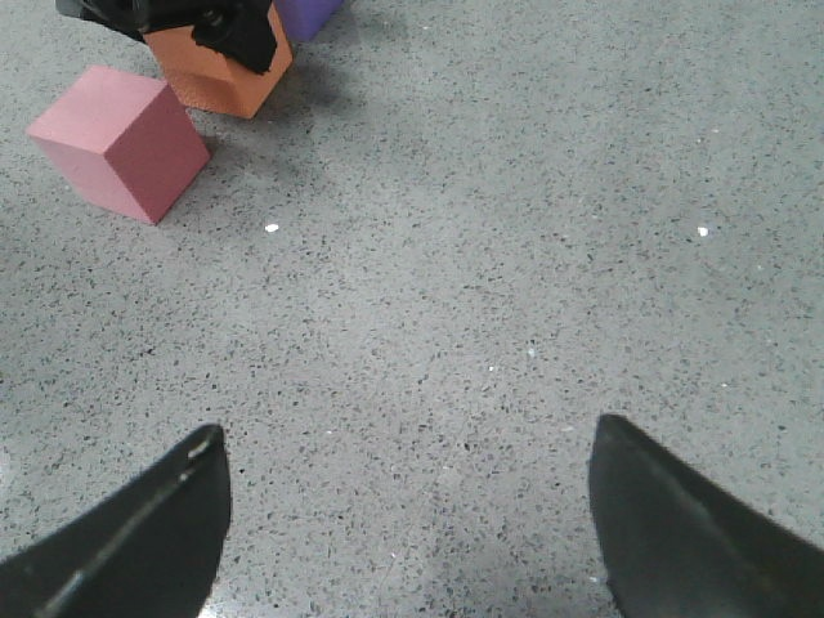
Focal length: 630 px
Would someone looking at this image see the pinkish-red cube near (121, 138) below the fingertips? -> No.
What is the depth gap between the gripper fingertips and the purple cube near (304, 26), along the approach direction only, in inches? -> Looks like 15.3 in.
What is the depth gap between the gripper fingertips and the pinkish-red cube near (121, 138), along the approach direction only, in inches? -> Looks like 9.8 in.
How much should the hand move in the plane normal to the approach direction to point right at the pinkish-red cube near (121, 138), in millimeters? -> Move the gripper 157 mm to the left and 29 mm up.
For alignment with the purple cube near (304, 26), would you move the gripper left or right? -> The purple cube near (304, 26)? left.
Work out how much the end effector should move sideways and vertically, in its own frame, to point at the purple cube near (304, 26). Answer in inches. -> The in-plane displacement from the gripper axis to the purple cube near (304, 26) amounts to 3.1 in to the left and 3.5 in up.
